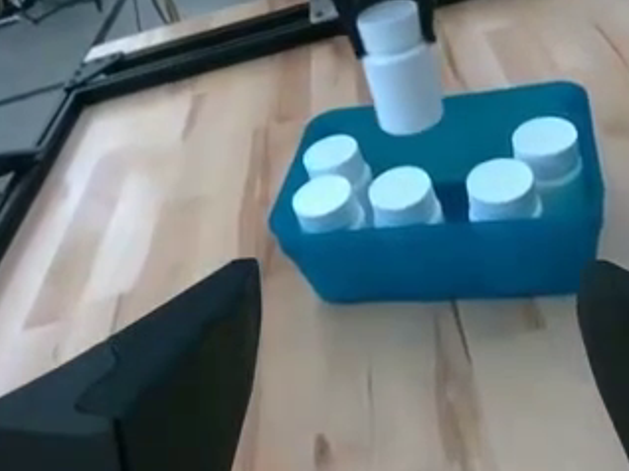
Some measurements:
To grasp the cap seen at column 544, row 139, what opening width is needed?
1. 1.9 centimeters 2. 3.5 centimeters
2.

Please determine how far apart the teal-blue basket seen at column 523, row 258 and the cap seen at column 544, row 139 are.
1. 2.1 centimeters 2. 3.7 centimeters 3. 6.8 centimeters 4. 1.2 centimeters
3.

Give the depth of the teal-blue basket seen at column 523, row 258 relative to the camera.
1. 21.8 centimeters 2. 9.0 centimeters 3. 34.0 centimeters 4. 14.0 centimeters
3.

Camera distance of the cap seen at column 544, row 139?
1. 7.3 centimeters 2. 12.4 centimeters 3. 21.0 centimeters 4. 35.5 centimeters
4.

